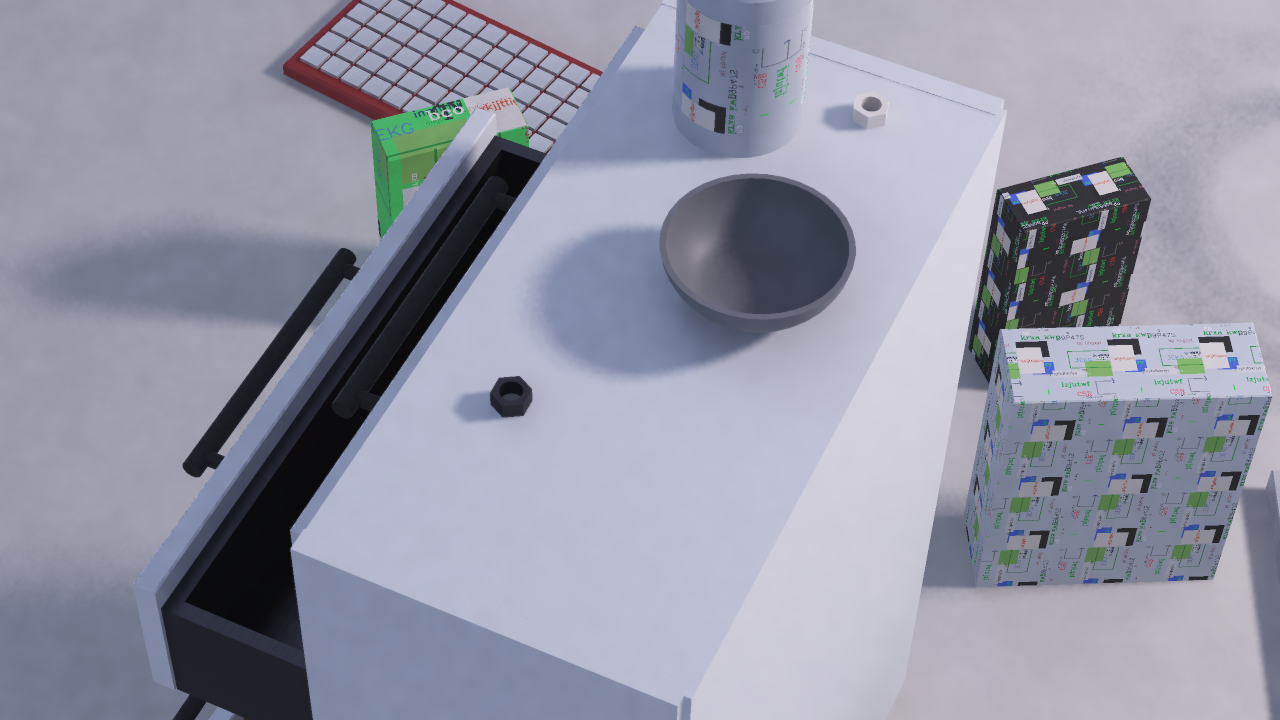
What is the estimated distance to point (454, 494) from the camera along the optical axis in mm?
1145

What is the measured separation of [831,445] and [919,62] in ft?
3.017

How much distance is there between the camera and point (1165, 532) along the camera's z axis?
1.699m

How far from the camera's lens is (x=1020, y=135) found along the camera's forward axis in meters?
1.998

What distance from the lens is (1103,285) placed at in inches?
70.56

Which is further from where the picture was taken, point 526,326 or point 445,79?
point 445,79

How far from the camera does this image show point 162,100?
200.2 cm

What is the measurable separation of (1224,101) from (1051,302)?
13.11 inches

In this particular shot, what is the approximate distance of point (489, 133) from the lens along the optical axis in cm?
145.1

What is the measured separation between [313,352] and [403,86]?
68.3 cm

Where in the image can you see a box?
(1059, 254)

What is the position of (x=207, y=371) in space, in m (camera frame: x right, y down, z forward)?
(-0.296, 0.008, 1.836)

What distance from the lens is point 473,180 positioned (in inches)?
56.63

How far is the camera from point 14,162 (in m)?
1.958

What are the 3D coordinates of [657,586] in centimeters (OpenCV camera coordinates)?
(0.7, 9.4, 111.7)

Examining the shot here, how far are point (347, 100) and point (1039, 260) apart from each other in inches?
21.79

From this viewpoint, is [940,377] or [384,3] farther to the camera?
[384,3]

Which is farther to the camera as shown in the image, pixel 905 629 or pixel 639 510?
pixel 905 629
